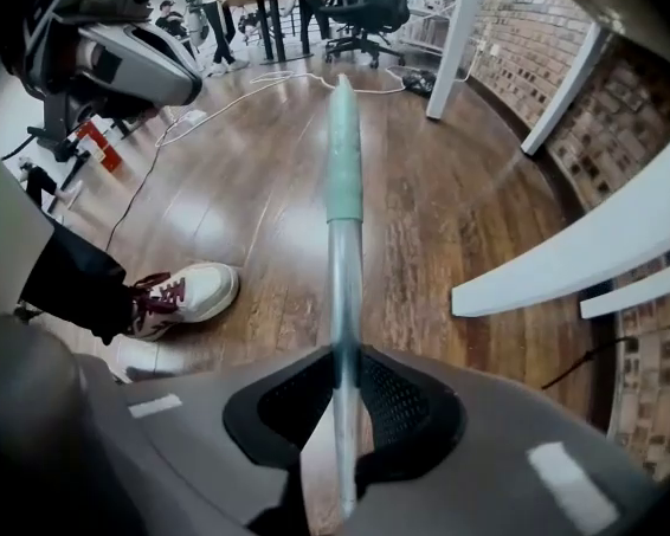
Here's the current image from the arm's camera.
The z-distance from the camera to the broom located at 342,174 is 10.1 centimetres.
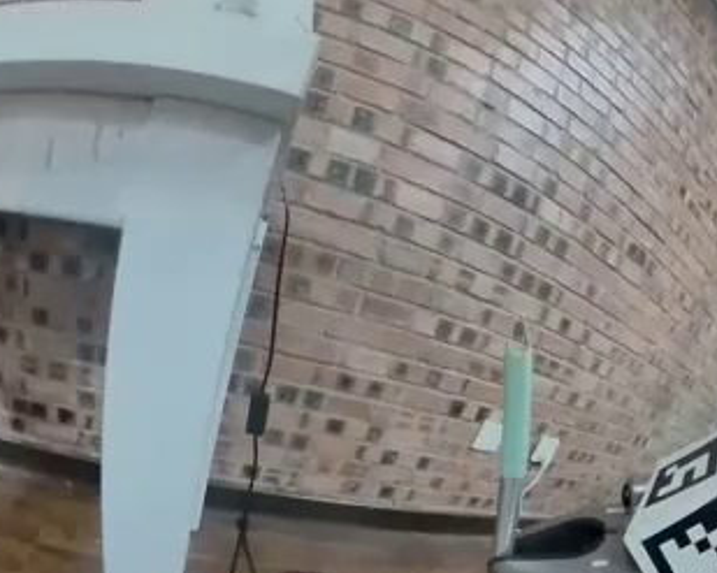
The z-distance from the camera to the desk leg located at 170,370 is 13.2 centimetres.
